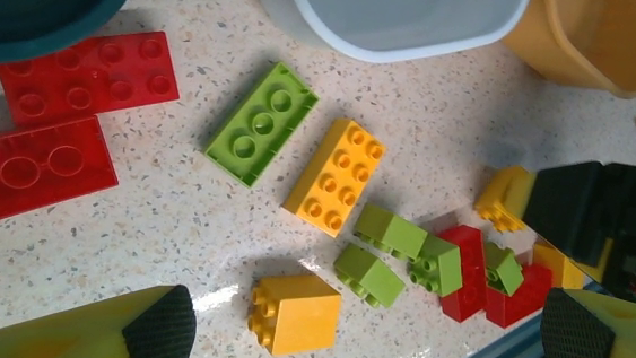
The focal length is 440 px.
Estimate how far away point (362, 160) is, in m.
0.26
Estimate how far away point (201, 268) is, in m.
0.24
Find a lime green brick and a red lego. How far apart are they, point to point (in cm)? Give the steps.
Lime green brick: at (267, 118), depth: about 24.0 cm
Red lego: at (59, 163), depth: about 17.9 cm
Offset in the image plane: about 7.6 cm
Depth offset = 24.0 - 17.9 = 6.1 cm
Distance = sqrt(offset in the image plane^2 + depth offset^2) = sqrt(7.6^2 + 6.1^2) = 9.7 cm
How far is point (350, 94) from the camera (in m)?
0.28
